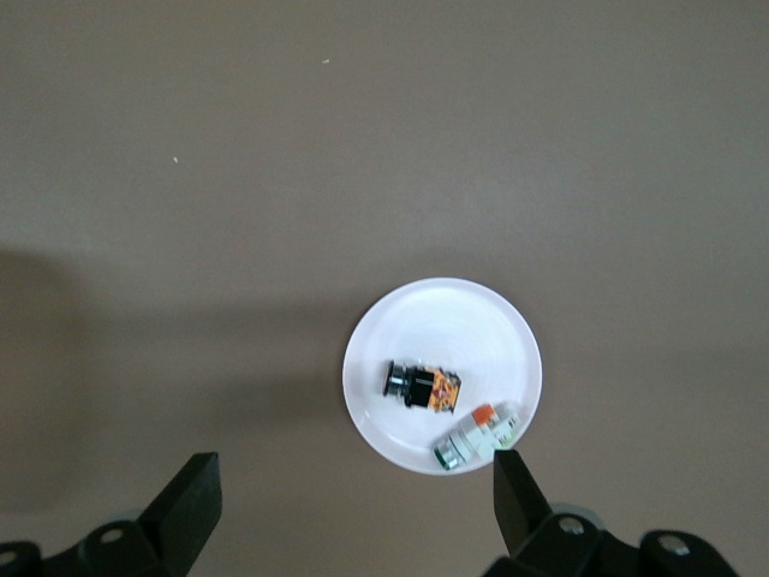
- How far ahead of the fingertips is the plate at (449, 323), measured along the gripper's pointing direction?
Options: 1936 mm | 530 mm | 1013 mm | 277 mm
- 277 mm
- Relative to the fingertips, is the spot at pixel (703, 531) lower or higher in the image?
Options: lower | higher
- lower
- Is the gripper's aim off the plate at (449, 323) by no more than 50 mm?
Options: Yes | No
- No
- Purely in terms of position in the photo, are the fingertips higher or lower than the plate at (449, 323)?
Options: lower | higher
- lower
